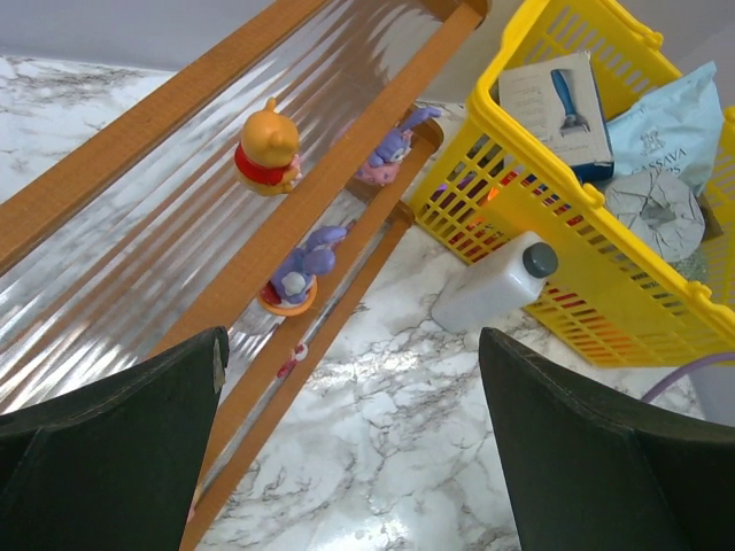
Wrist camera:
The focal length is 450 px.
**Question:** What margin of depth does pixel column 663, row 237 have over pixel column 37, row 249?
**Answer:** roughly 10.5 inches

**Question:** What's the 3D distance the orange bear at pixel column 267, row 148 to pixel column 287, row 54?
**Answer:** roughly 4.3 inches

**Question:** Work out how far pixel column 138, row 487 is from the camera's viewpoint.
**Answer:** roughly 3.7 inches

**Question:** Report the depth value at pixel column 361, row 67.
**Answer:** roughly 11.8 inches

